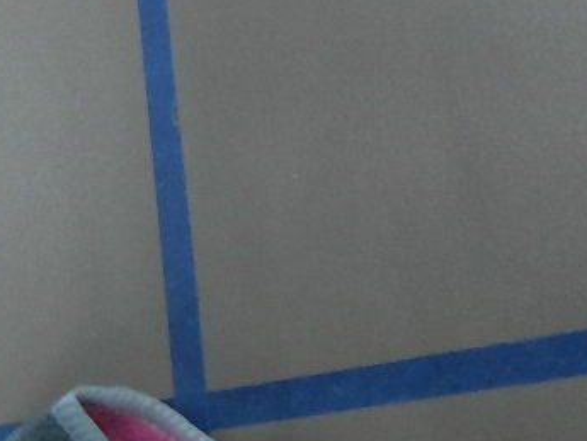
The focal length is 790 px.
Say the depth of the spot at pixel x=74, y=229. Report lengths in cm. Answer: 24.2
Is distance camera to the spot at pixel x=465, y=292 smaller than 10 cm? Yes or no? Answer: No.
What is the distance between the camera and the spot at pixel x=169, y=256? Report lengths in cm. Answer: 22.7
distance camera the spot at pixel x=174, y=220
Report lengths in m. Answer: 0.228
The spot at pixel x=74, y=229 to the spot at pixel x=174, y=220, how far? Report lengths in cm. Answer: 3.5
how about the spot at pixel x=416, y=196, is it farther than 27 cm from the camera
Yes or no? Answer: No.
